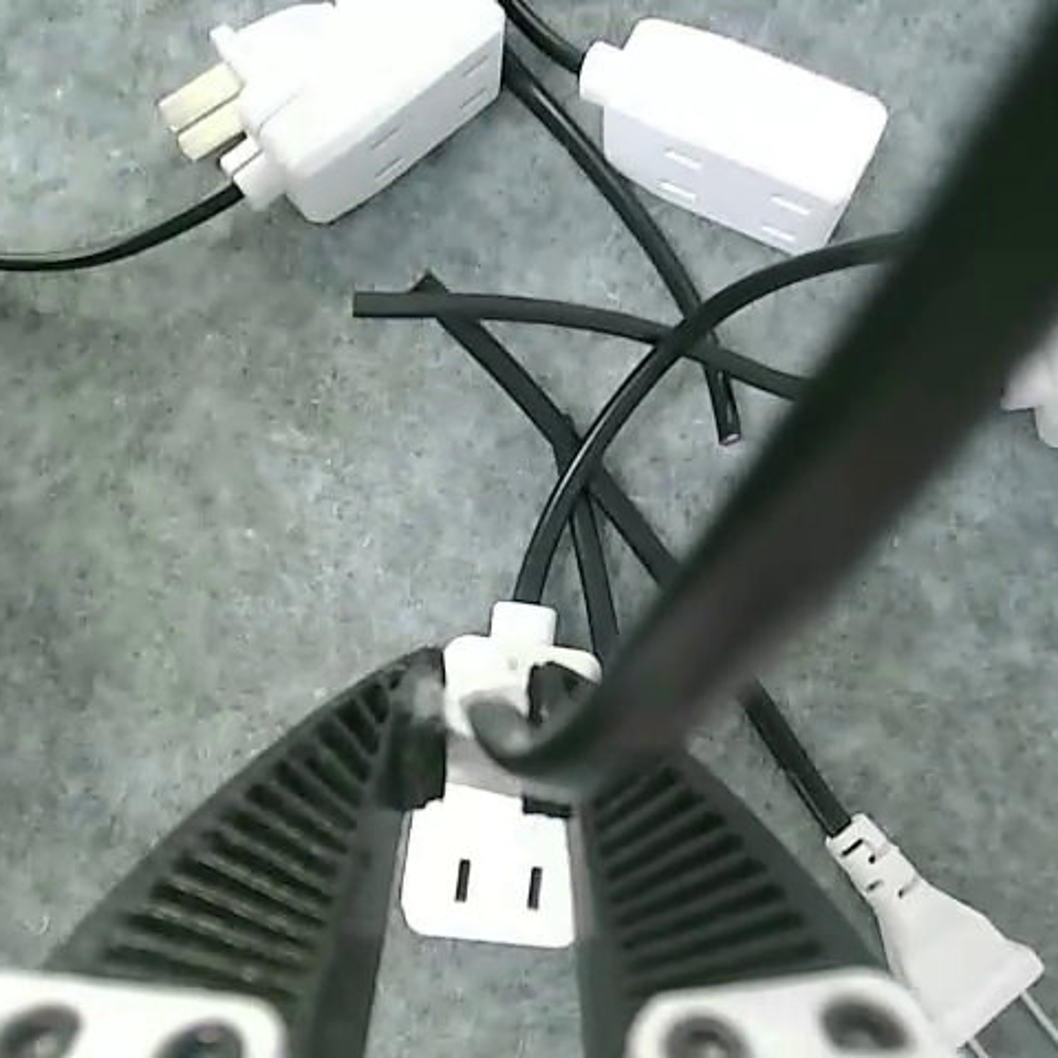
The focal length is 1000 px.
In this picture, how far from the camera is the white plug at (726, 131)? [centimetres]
18.9 cm

